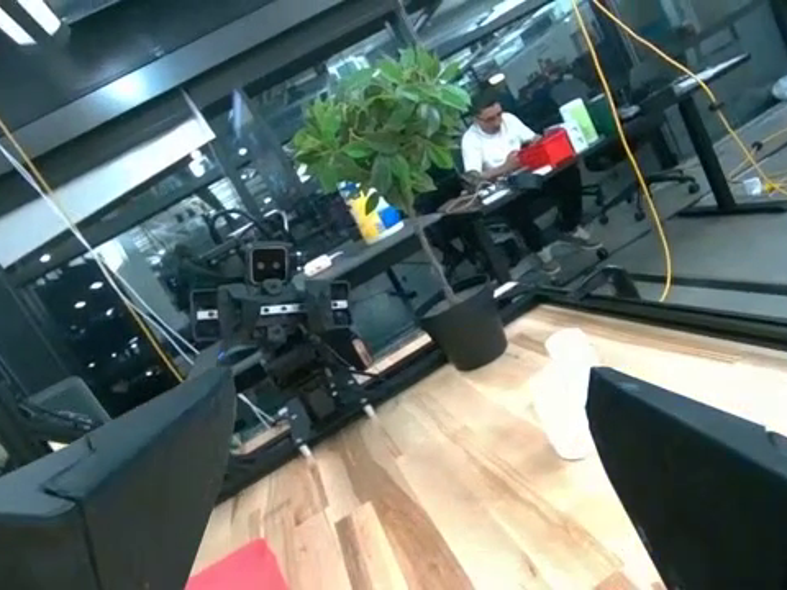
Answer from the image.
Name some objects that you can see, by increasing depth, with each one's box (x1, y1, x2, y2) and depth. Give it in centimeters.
1. white plastic bag: [533, 328, 598, 461]; 43.8 cm
2. green potted plant: [292, 49, 507, 370]; 63.6 cm
3. red box: [518, 128, 575, 170]; 249.5 cm
4. black office chair: [585, 87, 700, 225]; 281.8 cm
5. black desk: [444, 138, 615, 285]; 282.5 cm

